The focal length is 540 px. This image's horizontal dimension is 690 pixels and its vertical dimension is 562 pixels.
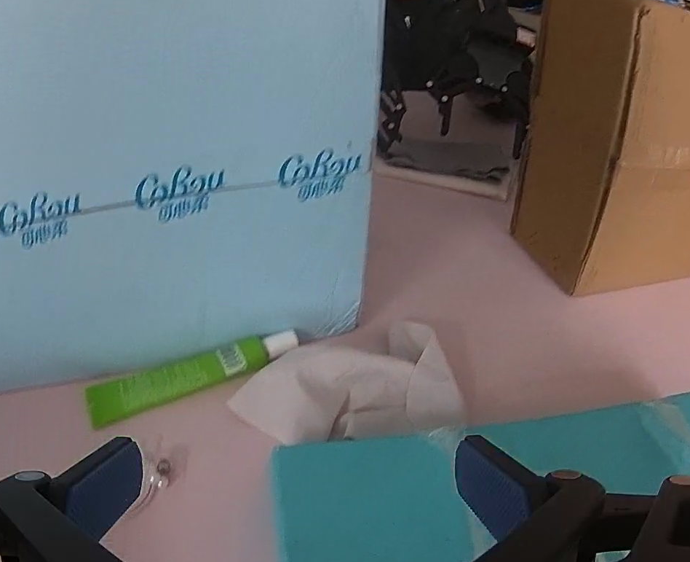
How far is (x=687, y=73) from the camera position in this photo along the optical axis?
1.207 ft

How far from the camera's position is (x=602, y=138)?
1.326 feet

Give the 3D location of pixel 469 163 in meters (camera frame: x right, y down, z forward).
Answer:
(0.161, -0.151, 0.677)

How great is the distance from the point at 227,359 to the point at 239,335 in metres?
0.022

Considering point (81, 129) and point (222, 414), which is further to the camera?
point (222, 414)

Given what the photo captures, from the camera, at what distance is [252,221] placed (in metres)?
0.332

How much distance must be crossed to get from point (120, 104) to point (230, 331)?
176mm

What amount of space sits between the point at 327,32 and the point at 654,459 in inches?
12.59

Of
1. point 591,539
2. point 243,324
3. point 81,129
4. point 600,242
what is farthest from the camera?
point 600,242

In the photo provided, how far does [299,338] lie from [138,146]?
18.7 cm

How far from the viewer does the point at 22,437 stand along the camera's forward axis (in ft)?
1.018

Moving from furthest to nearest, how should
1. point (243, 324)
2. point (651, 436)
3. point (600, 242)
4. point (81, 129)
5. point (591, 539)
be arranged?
point (600, 242)
point (243, 324)
point (651, 436)
point (81, 129)
point (591, 539)

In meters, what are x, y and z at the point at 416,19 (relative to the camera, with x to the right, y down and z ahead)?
(0.138, -0.477, 0.910)

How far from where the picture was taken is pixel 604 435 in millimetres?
305

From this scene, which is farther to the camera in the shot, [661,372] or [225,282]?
[661,372]

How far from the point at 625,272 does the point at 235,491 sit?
40.6 cm

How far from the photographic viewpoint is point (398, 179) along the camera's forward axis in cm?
66.2

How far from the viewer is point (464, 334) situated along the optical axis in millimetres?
429

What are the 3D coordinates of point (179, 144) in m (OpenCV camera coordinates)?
(-0.092, -0.078, 0.290)

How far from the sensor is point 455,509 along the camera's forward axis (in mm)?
262

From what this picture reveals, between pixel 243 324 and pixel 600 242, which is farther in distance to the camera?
pixel 600 242

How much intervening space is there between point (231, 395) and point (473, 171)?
0.440m

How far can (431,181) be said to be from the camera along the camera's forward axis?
659 mm
